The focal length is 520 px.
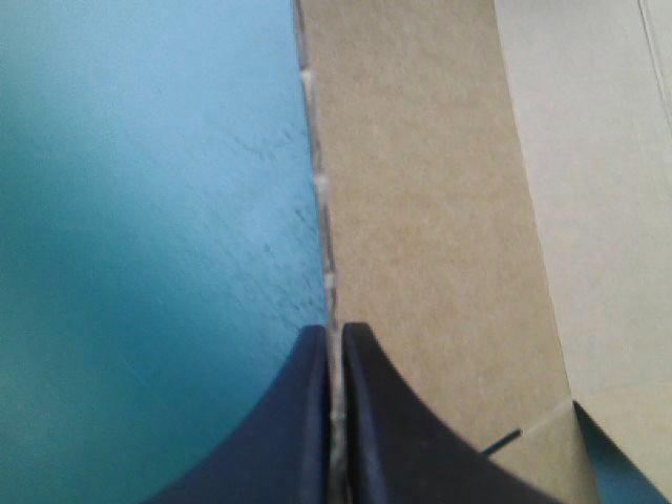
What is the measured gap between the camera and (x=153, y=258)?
1.139 ft

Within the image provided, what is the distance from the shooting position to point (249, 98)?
1.242ft

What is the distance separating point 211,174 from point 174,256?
6.2 centimetres

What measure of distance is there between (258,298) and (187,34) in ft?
0.702

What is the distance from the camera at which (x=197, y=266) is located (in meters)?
0.343

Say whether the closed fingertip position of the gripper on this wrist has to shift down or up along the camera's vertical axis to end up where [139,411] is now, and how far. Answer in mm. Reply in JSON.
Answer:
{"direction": "down", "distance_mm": 81}

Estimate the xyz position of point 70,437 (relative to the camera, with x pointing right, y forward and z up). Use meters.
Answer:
(-0.158, 0.317, -0.128)

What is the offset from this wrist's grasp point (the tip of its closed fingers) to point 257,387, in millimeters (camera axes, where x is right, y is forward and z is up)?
(-47, 198, -67)

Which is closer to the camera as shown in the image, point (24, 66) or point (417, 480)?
point (417, 480)

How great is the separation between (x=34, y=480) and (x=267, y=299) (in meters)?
0.173

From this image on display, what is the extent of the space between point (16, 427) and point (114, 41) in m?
0.279

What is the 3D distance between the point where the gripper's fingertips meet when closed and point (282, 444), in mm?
49

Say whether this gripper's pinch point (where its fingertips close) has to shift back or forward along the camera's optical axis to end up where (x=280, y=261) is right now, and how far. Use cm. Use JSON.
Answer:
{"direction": "forward", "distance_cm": 22.0}

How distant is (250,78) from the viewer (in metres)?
0.384

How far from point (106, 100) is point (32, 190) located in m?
0.083

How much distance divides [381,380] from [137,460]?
278mm

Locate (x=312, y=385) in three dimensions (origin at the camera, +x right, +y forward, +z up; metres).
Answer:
(-0.003, 0.088, -0.027)

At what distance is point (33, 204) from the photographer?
365mm

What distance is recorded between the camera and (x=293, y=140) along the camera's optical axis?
1.201ft

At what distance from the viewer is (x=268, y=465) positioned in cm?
6.6

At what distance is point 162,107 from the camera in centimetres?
38.1

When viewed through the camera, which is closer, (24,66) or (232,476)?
(232,476)

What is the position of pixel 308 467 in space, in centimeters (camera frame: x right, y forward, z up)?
(-0.3, 6.6, -3.0)

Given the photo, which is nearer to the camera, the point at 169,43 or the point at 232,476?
the point at 232,476

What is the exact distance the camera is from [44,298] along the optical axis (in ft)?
1.131
